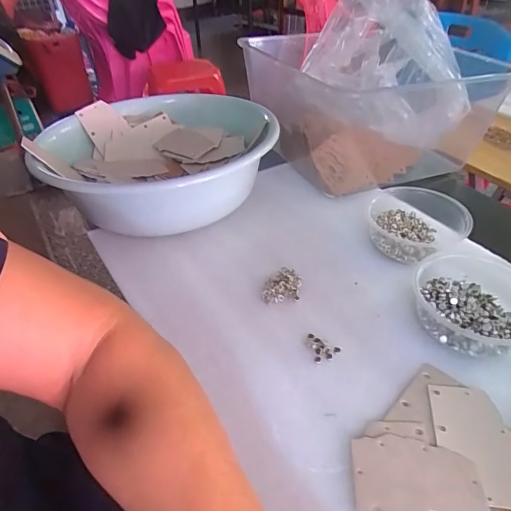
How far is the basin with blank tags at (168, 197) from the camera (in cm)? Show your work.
Opposite edges: (27, 168), (279, 132)
True size ≈ 33.9 cm
Apparent size = √((279 - 27)² + (168 - 132)²) = 255 px
Focal length ≈ 410 px
Depth = focal length × true size / apparent size = 410 × 33.9 / 255 = 54.5 cm
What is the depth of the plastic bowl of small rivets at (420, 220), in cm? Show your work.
Opposite edges: (368, 224), (473, 224)
True size ≈ 12.1 cm
Apparent size = 473 - 368 = 105 px
Depth = focal length × true size / apparent size = 410 × 12.1 / 105 = 47.2 cm
